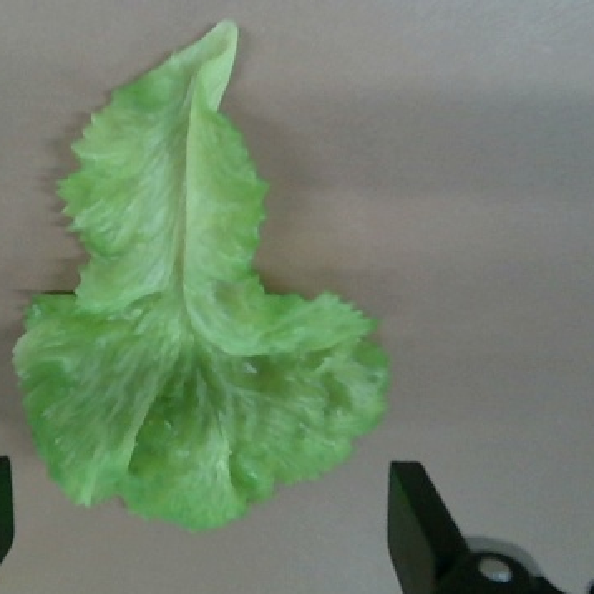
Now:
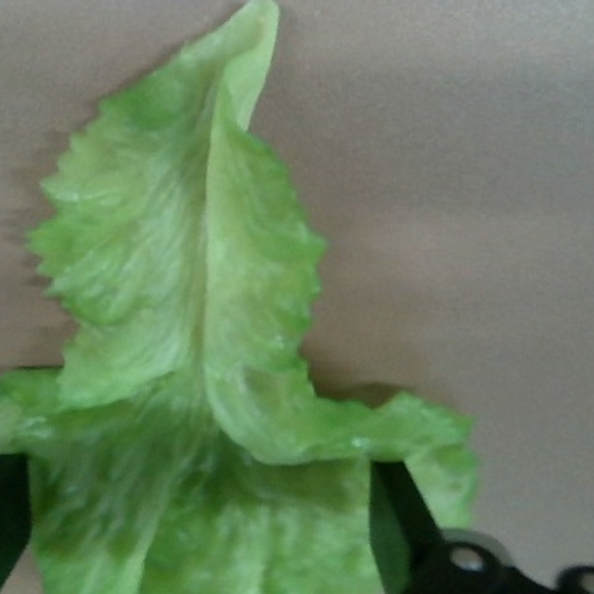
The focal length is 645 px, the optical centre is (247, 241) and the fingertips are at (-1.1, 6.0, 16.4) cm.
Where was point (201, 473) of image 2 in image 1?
[181, 375]
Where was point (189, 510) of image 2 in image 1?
[173, 404]
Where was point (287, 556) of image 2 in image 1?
[248, 441]
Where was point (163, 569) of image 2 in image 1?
[153, 452]
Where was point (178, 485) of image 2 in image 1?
[164, 384]
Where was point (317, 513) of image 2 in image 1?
[269, 402]
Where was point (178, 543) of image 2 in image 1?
[164, 430]
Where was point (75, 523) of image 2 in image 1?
[86, 407]
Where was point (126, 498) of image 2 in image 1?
[125, 388]
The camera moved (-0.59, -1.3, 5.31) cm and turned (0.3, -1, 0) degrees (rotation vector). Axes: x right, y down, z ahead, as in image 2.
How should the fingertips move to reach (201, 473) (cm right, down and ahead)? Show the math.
Match in image 1: (181, 375)
Lens distortion: small
Corrected for the turn = (181, 375) rotated by (-0.3, 1, 0) degrees = (192, 378)
Disparity in y = 378 − 473 = -95 px
Pixels from centre = 378 − 241 = 137 px
Depth = (focal length × move down − pixels from centre × move ahead) / disparity = (645 × (-1.3) − 137 × 5.31) / (-95) = (-838.5 − 727.47) / (-95) = -1565.97 / (-95) = 16.5 cm
Right of the camera = (x − centre x) × depth / focal length = (201 − 247) × 16.5 / 645 = -1.2 cm
Down from the camera = (y − centre y) × depth / focal length = (473 − 241) × 16.5 / 645 = 5.9 cm
Offset = (right, down, depth) − fingertips = (-1.2, 5.9, 16.5) − (-1.1, 6.0, 16.4) = (-0.1, -0.1, 0.1) cm
Between the fingers? yes
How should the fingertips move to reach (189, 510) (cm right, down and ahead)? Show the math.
Match in image 1: (173, 404)
Lens distortion: small
Corrected for the turn = (173, 404) rotated by (-0.3, 1, 0) degrees = (184, 407)
Disparity in y = 407 − 510 = -103 px
Pixels from centre = 407 − 241 = 166 px
Depth = (focal length × move down − pixels from centre × move ahead) / disparity = (645 × (-1.3) − 166 × 5.31) / (-103) = (-838.5 − 881.46) / (-103) = -1719.96 / (-103) = 16.7 cm
Right of the camera = (x − centre x) × depth / focal length = (189 − 247) × 16.7 / 645 = -1.5 cm
Down from the camera = (y − centre y) × depth / focal length = (510 − 241) × 16.7 / 645 = 7.0 cm
Offset = (right, down, depth) − fingertips = (-1.5, 7.0, 16.7) − (-1.1, 6.0, 16.4) = (-0.4, 1.0, 0.3) cm
Between the fingers? maybe
